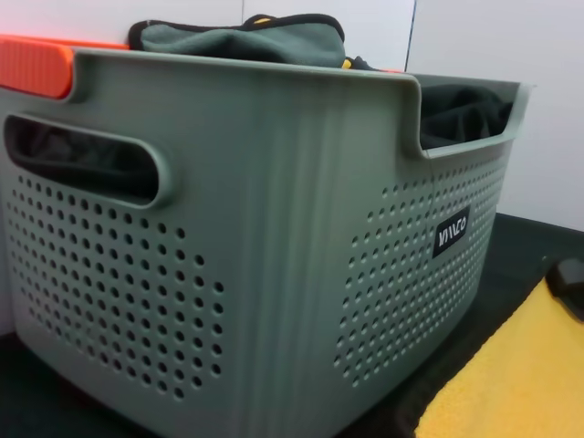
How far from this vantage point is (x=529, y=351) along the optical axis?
0.408m

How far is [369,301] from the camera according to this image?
27.5cm

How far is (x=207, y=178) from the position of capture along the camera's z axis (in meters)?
0.225

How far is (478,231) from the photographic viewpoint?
0.399 metres

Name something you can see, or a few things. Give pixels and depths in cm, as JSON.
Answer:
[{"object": "towel", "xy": [511, 382], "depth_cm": 36.5}, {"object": "storage box", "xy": [274, 255], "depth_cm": 22.9}, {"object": "orange bar", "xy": [37, 64], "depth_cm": 25.0}]

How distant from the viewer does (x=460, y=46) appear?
30.37 inches

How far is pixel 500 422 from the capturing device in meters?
0.323

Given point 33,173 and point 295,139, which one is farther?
point 33,173

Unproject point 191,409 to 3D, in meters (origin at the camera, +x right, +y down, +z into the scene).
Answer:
(-0.045, 0.088, 0.263)

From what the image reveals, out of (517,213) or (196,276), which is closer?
(196,276)

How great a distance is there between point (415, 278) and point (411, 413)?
0.262 feet

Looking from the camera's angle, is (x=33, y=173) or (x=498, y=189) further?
(x=498, y=189)

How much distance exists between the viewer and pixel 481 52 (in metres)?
0.762

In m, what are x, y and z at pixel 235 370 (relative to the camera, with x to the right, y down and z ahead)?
(-0.022, 0.066, 0.246)

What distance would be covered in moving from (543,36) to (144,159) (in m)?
0.665

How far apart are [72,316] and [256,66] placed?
0.178 metres

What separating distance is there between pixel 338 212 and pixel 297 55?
229 millimetres

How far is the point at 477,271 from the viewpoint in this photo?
44.5cm
